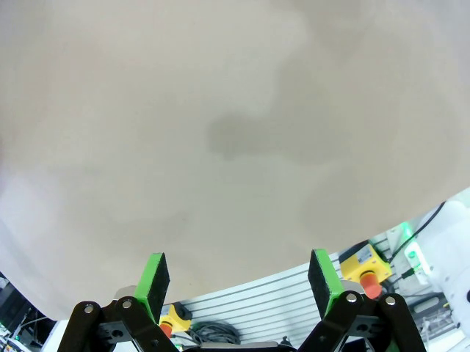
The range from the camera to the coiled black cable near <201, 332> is sixty-six centimetres.
